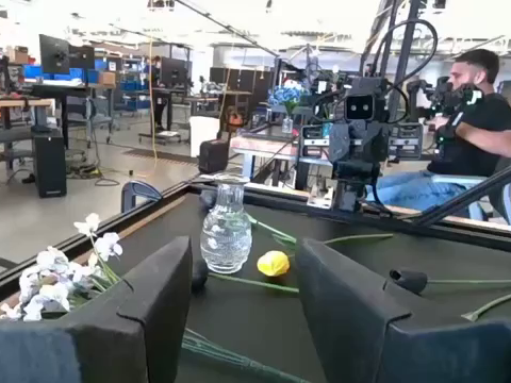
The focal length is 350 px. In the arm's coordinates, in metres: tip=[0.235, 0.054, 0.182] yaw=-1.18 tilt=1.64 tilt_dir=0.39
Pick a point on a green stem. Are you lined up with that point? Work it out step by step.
Green stem: at (217, 276)
Where the gripper would land if lowered vertically: below the image
Gap right in the image ≈ 0.004 m
Gap up in the image ≈ 0.325 m
Image right, in the arm's axes = (cos(yaw), sin(yaw)) = (cos(-1.18), sin(-1.18)) = (0.381, -0.925)
Image up, in the arm's axes = (-sin(yaw), cos(yaw)) = (0.925, 0.381)
Move = gap right × image right + gap up × image up = 0.004 × (0.381, -0.925) + 0.325 × (0.925, 0.381) = (0.302, 0.120) m
New position = tip + move = (0.235, 0.054) + (0.302, 0.120) = (0.537, 0.174) m
Length of the move = √(0.302² + 0.120²) = 0.325 m
Lined up (within 0.02 m)? 0.325 ≥ 0.02, so no
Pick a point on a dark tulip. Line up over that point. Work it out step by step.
Dark tulip: at (409, 278)
Where the gripper would land if lowered vertically: below the image
Gap right in the image ≈ 0.261 m
Gap up in the image ≈ 0.312 m
Image right, in the arm's axes = (cos(yaw), sin(yaw)) = (cos(-1.18), sin(-1.18)) = (0.381, -0.925)
Image up, in the arm's axes = (-sin(yaw), cos(yaw)) = (0.925, 0.381)
Move = gap right × image right + gap up × image up = 0.261 × (0.381, -0.925) + 0.312 × (0.925, 0.381) = (0.388, -0.123) m
New position = tip + move = (0.235, 0.054) + (0.388, -0.123) = (0.623, -0.069) m
Length of the move = √(0.388² + (-0.123)²) = 0.407 m
Lined up to begin with (within 0.02 m)? 0.407 ≥ 0.02, so no
